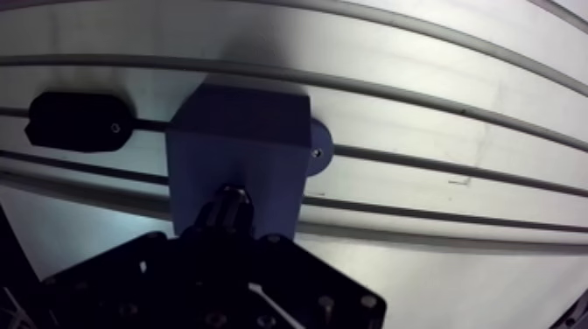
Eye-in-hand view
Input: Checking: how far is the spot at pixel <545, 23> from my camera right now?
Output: 17.3 cm
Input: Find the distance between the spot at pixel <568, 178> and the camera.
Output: 24.7 cm
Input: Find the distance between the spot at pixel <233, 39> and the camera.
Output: 19.9 cm
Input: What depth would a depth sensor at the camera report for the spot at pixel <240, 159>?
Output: 16.8 cm
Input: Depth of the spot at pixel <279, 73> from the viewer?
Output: 21.6 cm
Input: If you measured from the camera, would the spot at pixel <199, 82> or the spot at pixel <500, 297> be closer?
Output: the spot at pixel <199, 82>
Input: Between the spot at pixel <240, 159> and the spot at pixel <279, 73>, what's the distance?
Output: 7.8 cm
